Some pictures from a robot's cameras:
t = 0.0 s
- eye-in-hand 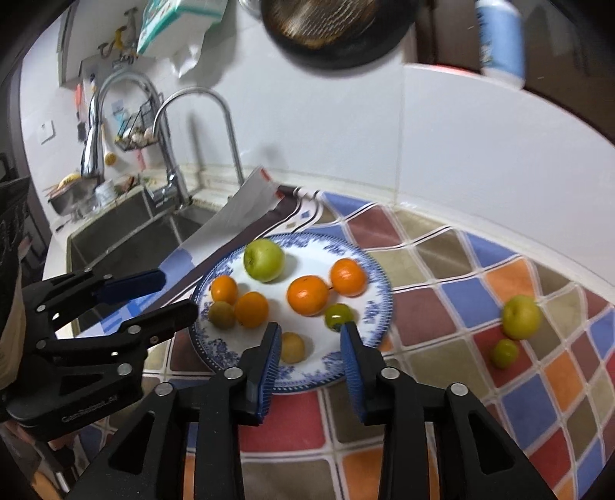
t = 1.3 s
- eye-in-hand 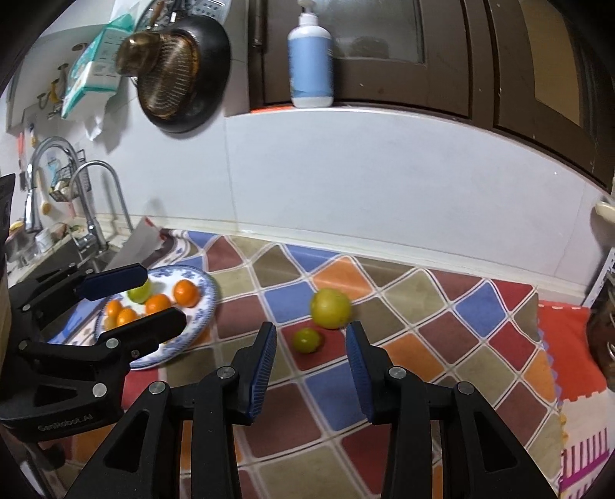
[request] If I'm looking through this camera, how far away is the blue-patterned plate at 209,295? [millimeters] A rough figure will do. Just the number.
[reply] 317
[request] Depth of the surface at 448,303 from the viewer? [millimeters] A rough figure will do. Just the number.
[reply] 296
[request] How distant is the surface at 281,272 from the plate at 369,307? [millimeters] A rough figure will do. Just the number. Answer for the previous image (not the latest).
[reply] 105
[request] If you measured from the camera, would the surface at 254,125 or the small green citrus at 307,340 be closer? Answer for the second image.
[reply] small green citrus at 307,340
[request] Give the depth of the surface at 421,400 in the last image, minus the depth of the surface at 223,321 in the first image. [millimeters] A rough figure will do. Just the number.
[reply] -157
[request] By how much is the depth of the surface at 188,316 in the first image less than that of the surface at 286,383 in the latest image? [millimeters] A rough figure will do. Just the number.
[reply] 96
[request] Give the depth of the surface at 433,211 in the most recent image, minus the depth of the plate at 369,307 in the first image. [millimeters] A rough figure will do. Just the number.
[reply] 59
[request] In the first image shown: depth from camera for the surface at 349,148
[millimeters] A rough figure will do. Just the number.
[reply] 317
